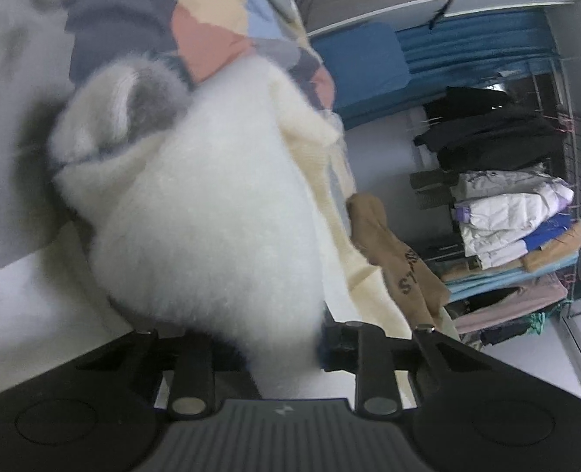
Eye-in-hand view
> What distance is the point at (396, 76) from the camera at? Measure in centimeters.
That's 139.9 centimeters.
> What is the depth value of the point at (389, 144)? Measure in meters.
I'd say 2.390 meters.
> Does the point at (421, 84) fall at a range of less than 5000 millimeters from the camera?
Yes.
